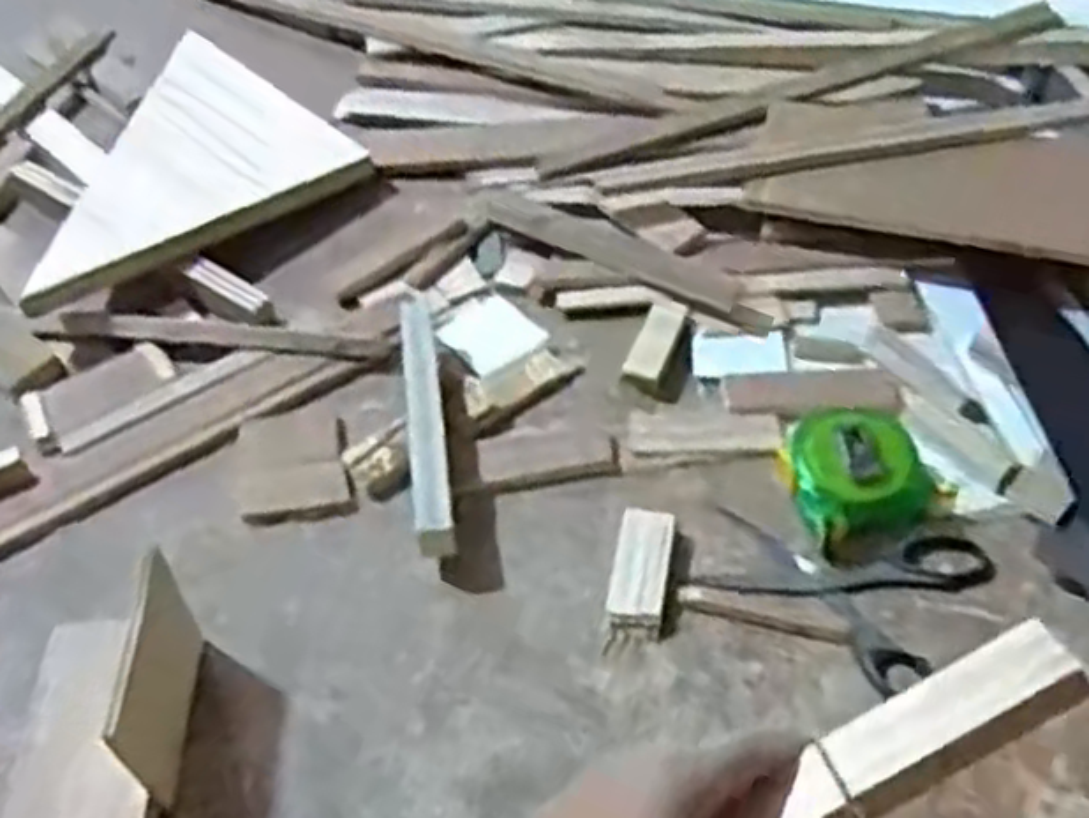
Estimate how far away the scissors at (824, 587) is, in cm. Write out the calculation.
Edges: (691, 581), (994, 566)
Real size across the line of sight ≈ 15.7 cm
Size in the image = √((994 − 691)² + (581 − 566)²) = 303 px
Focal length ≈ 1130 px
Depth = focal length × real size ÷ size in the image = 1130 × 15.7 ÷ 303 = 58.6 cm
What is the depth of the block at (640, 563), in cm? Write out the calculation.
Edges: (649, 510), (631, 628)
Real size across the line of sight ≈ 6.2 cm
Size in the image = √((649 − 631)² + (628 − 510)²) = 119 px
Depth = focal length × real size ÷ size in the image = 1130 × 6.2 ÷ 119 = 58.9 cm
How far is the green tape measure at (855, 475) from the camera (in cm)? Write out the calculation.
Edges: (818, 552), (955, 490)
Real size across the line of sight ≈ 8.0 cm
Size in the image = √((955 − 818)² + (552 − 490)²) = 150 px
Depth = focal length × real size ÷ size in the image = 1130 × 8.0 ÷ 150 = 60.3 cm
